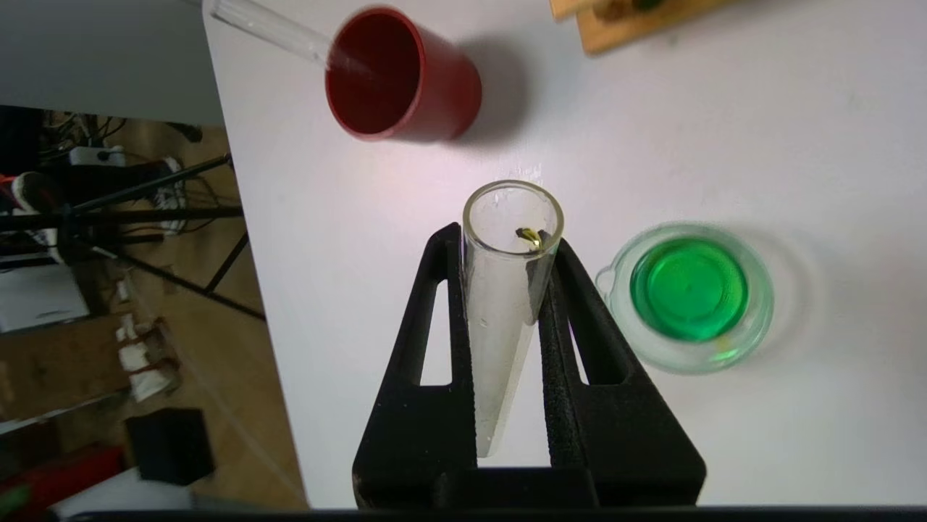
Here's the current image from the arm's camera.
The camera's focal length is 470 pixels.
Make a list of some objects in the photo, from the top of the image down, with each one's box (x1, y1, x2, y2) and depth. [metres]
red cup: [326, 7, 482, 141], 0.356 m
white power strip: [69, 146, 127, 167], 2.063 m
black tripod: [0, 154, 266, 320], 1.138 m
shoe: [148, 157, 187, 235], 1.861 m
shoe: [6, 171, 67, 265], 1.251 m
glass beaker: [595, 223, 774, 374], 0.305 m
cardboard box: [0, 315, 129, 420], 1.888 m
black box: [125, 408, 215, 486], 1.963 m

